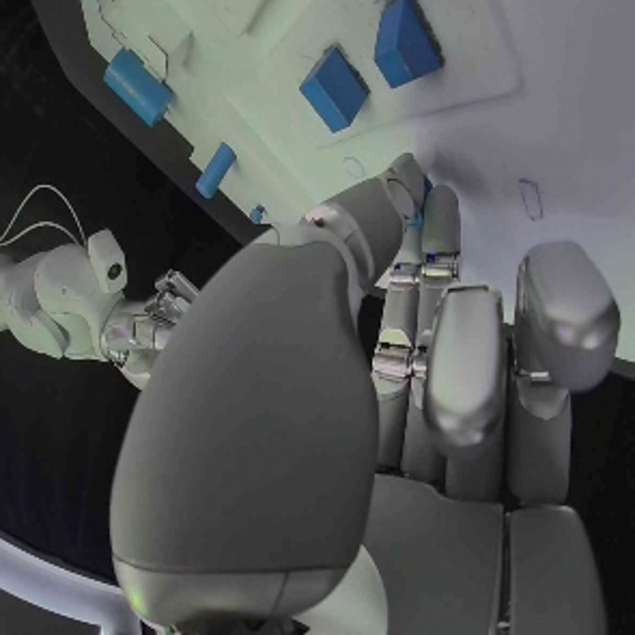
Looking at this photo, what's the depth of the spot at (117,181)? Around 66.3 cm.
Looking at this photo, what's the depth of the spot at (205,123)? Around 23.7 cm.
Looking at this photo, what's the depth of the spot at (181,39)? Around 13.5 cm.
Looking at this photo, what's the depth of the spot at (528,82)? Around 6.4 cm.
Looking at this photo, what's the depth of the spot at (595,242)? Around 8.7 cm.
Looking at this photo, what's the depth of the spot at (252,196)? Around 28.6 cm.
